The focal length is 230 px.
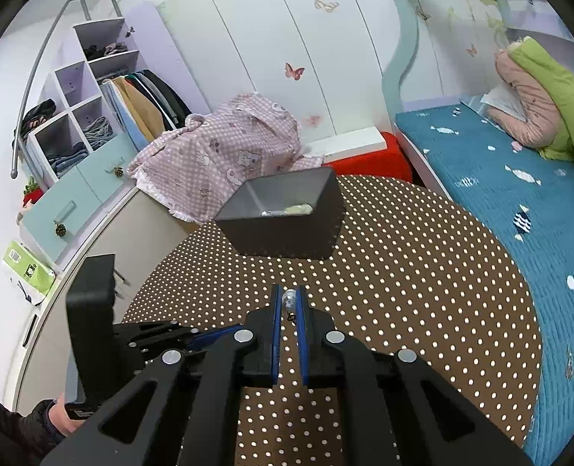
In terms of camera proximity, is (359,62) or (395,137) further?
(395,137)

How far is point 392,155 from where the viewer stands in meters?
1.10

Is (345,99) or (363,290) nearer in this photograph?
(363,290)

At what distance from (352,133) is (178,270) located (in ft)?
4.42

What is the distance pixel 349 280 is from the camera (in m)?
0.23

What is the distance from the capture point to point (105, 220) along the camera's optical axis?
2.506 feet

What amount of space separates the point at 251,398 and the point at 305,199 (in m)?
0.26

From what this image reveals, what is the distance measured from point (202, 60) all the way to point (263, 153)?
0.88m

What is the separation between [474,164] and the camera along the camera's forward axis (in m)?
0.65

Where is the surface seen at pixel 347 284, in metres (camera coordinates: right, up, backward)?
(0.061, -0.052, -0.225)

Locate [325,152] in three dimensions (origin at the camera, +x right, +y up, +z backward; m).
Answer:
(0.217, 0.454, -1.250)

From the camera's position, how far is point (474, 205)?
0.53 metres

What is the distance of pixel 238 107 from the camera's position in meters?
1.06

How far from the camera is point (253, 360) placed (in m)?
0.07

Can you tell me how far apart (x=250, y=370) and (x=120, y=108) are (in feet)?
4.57

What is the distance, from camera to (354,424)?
38 mm

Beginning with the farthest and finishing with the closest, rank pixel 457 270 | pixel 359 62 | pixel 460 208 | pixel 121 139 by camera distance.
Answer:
pixel 359 62
pixel 121 139
pixel 460 208
pixel 457 270
